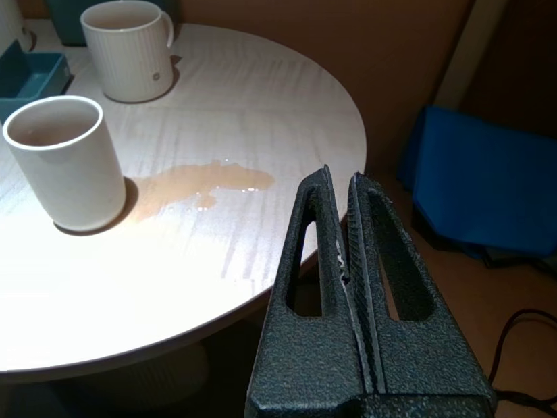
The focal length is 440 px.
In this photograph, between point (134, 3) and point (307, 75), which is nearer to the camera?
point (134, 3)

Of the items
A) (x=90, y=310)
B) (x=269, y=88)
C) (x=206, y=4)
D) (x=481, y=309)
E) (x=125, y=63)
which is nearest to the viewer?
(x=90, y=310)

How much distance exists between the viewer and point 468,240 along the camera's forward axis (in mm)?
706

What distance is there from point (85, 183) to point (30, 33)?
0.475 metres

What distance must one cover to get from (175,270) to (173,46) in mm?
429

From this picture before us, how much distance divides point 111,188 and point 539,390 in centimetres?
59.8

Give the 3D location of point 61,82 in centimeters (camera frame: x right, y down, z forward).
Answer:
(-27.5, -16.2, 56.4)

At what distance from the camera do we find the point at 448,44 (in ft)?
2.508

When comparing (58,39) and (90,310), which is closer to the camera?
(90,310)

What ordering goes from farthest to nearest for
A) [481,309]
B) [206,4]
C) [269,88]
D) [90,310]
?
[206,4], [481,309], [269,88], [90,310]

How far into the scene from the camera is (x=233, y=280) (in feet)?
1.176

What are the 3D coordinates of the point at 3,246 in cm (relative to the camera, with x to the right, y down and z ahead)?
(-23.8, 3.2, 39.1)

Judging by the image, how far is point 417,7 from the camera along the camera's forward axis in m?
0.718

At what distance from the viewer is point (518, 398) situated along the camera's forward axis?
1.823ft

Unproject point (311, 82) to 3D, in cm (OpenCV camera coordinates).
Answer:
(4.6, -17.4, 59.0)

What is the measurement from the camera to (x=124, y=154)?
18.98 inches

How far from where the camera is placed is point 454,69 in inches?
30.65

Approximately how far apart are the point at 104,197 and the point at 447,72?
26.35 inches

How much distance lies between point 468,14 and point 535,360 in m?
0.572

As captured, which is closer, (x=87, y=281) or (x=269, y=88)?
(x=87, y=281)

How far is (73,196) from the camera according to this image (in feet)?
1.211

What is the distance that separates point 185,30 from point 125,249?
46.2 centimetres

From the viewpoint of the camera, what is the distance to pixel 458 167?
732 millimetres
